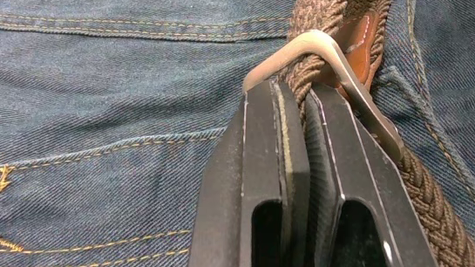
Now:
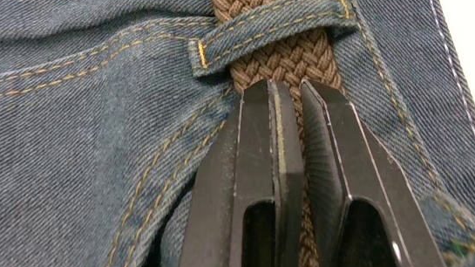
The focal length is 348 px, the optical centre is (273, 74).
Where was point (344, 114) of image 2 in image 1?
on the gripper
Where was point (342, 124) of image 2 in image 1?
on the gripper
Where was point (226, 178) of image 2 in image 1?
on the gripper
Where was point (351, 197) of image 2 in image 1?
on the gripper
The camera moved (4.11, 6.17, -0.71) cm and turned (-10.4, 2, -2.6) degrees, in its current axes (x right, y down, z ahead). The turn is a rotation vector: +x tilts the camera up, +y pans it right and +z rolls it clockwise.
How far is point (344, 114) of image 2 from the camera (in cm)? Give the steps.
Match in image 1: it moves with the camera, so can't triangulate
Estimated depth ~ 7.3 cm
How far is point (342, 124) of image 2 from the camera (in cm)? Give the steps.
Match in image 1: it moves with the camera, so can't triangulate
Estimated depth ~ 7.0 cm
